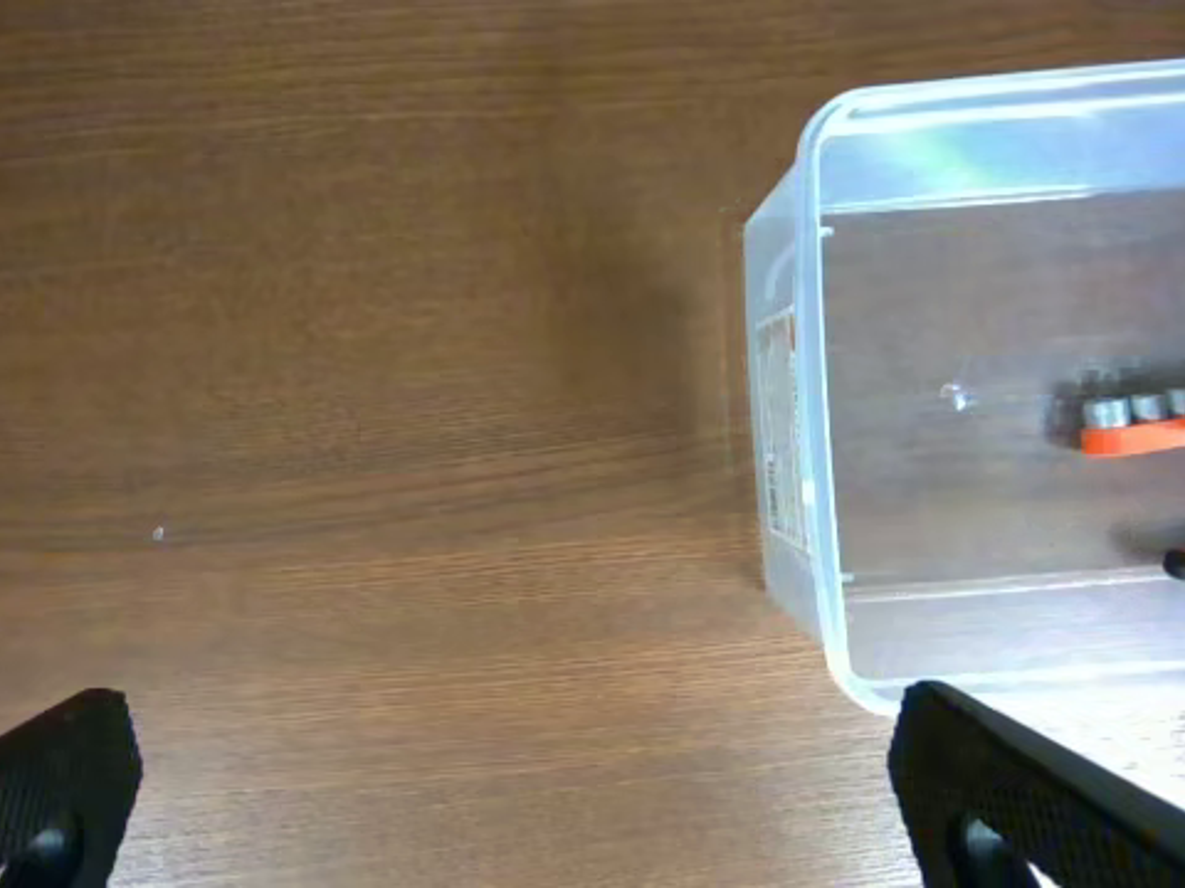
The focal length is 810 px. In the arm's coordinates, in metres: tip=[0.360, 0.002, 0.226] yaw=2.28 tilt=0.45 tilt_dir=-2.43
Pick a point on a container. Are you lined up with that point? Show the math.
Container: at (1025, 235)
Going straight down, the gripper lands at: (520, 527)
Gap right in the picture ≈ 0.208 m
Gap up in the picture ≈ 0.122 m
Picture right, in the arm's axes = (cos(yaw), sin(yaw)) = (cos(2.28), sin(2.28)) = (-0.651, 0.759)
Picture up, in the arm's axes = (-sin(yaw), cos(yaw)) = (-0.759, -0.651)
Move = gap right * picture right + gap up * picture up = 0.208 * (-0.651, 0.759) + 0.122 * (-0.759, -0.651) = (-0.228, 0.078) m
Goal = tip + move = (0.360, 0.002) + (-0.228, 0.078) = (0.132, 0.080) m
Length of the move = sqrt((-0.228)^2 + 0.078^2) = 0.241 m
Lined up (within 0.02 m)? 0.241 >= 0.02, so no
